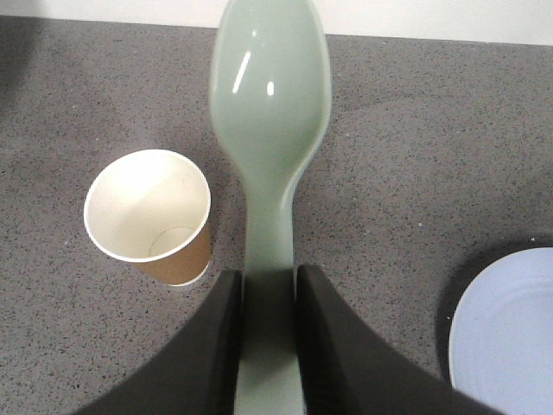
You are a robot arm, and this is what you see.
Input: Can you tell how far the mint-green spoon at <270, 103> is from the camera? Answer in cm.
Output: 15.7 centimetres
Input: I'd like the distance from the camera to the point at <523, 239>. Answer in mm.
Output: 425 millimetres
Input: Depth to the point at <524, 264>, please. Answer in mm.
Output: 388 millimetres
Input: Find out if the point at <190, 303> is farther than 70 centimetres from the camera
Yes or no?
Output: no
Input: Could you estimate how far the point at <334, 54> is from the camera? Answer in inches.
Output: 21.2 inches
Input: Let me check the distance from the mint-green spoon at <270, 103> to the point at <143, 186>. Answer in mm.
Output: 212 millimetres
